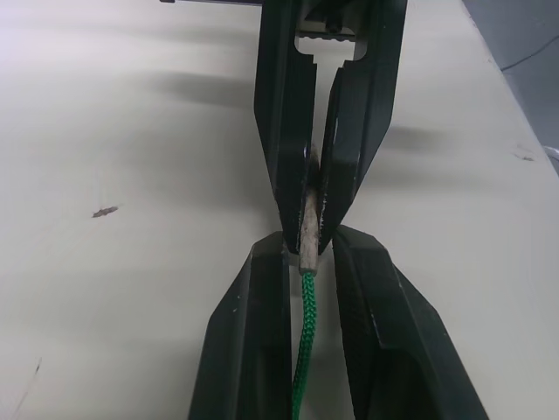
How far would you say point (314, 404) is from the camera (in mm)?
77

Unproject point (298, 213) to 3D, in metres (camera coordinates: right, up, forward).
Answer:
(0.005, -0.001, 0.087)

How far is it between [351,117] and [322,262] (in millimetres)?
38

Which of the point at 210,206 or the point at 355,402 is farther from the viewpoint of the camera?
the point at 210,206

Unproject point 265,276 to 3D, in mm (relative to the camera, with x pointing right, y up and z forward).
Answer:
(-3, -14, 71)

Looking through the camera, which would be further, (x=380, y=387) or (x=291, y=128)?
(x=291, y=128)

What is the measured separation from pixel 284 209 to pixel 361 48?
0.047m

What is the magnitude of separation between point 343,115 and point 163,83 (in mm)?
86

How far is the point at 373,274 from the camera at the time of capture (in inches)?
2.78

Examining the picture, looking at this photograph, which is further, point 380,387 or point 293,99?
point 293,99

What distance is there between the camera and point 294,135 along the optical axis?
0.083 m

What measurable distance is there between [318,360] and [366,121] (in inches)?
2.32

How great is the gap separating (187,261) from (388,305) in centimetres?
5.7

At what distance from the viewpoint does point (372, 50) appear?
0.085m

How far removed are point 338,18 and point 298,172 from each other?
0.047m

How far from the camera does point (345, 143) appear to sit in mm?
83

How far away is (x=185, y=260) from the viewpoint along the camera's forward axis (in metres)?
0.097

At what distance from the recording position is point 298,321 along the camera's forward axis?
83 mm

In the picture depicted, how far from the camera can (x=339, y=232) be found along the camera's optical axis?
8.5cm

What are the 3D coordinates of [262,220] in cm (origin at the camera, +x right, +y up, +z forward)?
(-0.5, -0.3, 10.3)

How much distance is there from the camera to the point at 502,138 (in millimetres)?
132
